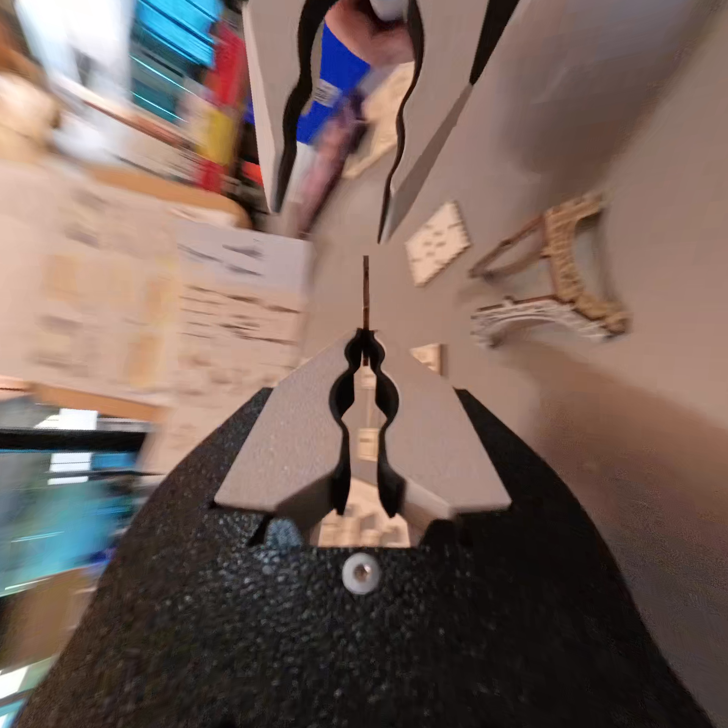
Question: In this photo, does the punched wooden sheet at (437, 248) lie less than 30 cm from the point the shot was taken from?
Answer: Yep

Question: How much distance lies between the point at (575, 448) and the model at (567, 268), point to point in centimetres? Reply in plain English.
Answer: They're about 7.9 cm apart.

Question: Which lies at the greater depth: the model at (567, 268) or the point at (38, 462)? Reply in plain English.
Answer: Looks like the point at (38, 462).

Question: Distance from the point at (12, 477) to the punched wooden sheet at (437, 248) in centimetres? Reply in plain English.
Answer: I get 669.5 cm.

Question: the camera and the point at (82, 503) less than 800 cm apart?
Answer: Yep

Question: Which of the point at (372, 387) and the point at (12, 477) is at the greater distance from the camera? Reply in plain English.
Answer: The point at (12, 477) is farther.

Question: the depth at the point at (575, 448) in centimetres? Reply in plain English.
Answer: Maybe 13.6 cm.

